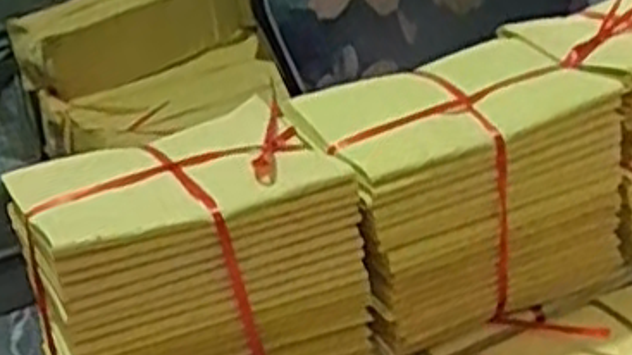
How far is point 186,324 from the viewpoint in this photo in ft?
1.648

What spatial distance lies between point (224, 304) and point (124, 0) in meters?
1.689

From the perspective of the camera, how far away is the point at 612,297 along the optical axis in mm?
611

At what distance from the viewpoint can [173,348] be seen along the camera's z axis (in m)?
0.504

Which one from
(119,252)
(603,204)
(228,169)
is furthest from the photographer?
(603,204)

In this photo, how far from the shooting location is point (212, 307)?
503 mm

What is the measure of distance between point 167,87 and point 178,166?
160.9 cm

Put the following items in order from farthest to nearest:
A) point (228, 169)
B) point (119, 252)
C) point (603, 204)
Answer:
point (603, 204)
point (228, 169)
point (119, 252)

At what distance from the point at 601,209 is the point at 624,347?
0.082 metres

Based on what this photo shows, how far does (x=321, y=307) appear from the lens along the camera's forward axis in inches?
20.82

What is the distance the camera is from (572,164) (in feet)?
1.861

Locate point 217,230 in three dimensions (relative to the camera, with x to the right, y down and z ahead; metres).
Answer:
(-0.047, 0.025, 0.484)

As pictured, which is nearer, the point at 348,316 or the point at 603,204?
the point at 348,316

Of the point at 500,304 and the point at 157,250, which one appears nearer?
the point at 157,250

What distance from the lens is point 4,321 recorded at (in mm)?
2335

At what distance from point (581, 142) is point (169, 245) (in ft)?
0.781

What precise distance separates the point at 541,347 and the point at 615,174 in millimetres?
109

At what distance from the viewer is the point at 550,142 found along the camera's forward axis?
553 millimetres

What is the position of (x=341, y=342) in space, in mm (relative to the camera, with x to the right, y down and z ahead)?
(14, 89, 543)

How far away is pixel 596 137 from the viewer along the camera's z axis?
0.568 meters

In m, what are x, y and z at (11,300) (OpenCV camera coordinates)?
(-0.713, 0.288, 2.343)

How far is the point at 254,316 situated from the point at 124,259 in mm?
79
